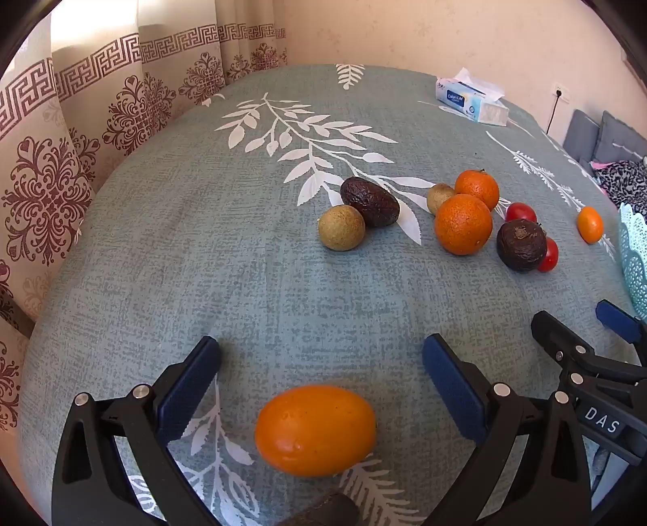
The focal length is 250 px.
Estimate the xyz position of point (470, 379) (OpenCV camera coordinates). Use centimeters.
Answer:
(5.2, 3.9, 6.9)

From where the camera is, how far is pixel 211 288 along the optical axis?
0.420 feet

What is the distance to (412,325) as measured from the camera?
0.380 feet

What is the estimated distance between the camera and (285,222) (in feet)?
0.527

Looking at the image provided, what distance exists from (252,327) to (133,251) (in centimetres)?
10.4

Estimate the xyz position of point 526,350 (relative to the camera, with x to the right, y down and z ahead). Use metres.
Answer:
(0.118, 0.048, 0.101)

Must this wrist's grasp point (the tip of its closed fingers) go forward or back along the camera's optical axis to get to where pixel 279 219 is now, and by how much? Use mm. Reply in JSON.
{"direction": "forward", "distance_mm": 32}

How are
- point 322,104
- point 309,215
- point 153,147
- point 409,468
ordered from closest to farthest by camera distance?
1. point 409,468
2. point 309,215
3. point 153,147
4. point 322,104

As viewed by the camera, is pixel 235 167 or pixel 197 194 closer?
pixel 197 194

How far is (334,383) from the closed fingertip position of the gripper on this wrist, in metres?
0.034

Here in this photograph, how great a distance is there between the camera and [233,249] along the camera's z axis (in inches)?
5.70

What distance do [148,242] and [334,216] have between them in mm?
127

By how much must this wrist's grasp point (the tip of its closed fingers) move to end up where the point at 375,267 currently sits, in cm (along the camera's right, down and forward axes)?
(3.1, -3.5, 0.7)

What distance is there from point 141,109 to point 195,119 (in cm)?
8.9

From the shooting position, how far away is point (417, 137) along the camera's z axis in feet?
0.813

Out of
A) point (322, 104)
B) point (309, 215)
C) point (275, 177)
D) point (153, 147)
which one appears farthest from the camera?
point (322, 104)

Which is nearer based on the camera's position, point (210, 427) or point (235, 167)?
point (210, 427)

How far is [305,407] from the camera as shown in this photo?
0.073 m

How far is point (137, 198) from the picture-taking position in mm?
165

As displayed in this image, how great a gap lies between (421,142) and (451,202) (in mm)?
152

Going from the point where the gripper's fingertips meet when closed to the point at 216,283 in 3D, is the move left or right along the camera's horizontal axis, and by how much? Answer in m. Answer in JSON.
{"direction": "left", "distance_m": 0.058}

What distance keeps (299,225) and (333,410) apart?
11.5cm

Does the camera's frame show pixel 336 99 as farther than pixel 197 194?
Yes

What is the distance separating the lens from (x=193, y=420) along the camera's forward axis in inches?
3.44

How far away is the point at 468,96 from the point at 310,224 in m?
0.391

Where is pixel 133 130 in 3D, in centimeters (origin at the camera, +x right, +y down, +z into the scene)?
(-26.6, -19.4, 23.7)

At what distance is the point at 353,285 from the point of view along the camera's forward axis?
0.131 m
